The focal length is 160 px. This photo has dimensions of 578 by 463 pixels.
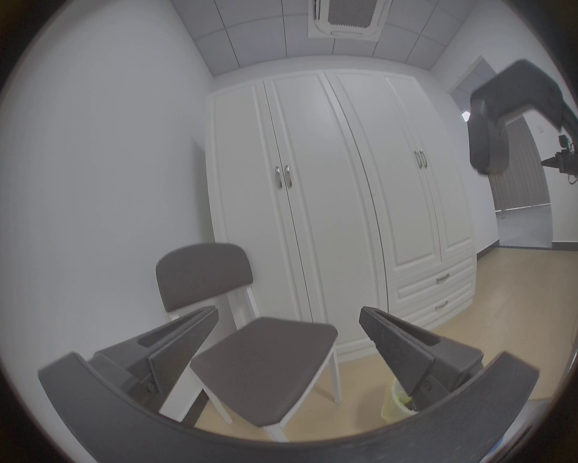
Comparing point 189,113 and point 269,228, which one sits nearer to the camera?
point 269,228

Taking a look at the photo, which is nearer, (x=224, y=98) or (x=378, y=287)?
(x=378, y=287)

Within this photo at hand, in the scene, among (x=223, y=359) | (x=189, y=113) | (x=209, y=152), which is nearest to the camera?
(x=223, y=359)

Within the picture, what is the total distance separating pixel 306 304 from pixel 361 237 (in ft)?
1.349

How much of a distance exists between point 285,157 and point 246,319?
0.833 meters

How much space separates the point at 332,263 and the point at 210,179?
2.419ft

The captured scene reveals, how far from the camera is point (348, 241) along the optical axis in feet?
2.312

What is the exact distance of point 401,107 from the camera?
698 mm

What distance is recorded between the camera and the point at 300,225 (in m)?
0.717

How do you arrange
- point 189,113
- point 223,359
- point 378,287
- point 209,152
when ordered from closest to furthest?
point 223,359 < point 378,287 < point 209,152 < point 189,113

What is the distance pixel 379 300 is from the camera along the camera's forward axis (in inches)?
27.19

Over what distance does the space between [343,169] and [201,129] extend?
127.2 cm

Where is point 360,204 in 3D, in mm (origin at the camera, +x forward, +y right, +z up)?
(705, 341, 130)

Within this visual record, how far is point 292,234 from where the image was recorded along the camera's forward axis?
2.354 ft

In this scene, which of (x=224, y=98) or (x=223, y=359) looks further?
(x=224, y=98)

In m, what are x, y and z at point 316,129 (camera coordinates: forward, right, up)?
(0.723, 0.142, 0.525)

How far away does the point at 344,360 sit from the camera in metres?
0.701

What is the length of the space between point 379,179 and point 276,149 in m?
0.537

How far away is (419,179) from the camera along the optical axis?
69.0cm

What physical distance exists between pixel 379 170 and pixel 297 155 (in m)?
0.423

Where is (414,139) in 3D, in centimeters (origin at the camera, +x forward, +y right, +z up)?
(69.3, 74.1, 54.7)

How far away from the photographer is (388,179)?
0.700m

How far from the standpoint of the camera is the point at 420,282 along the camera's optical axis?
2.216 feet
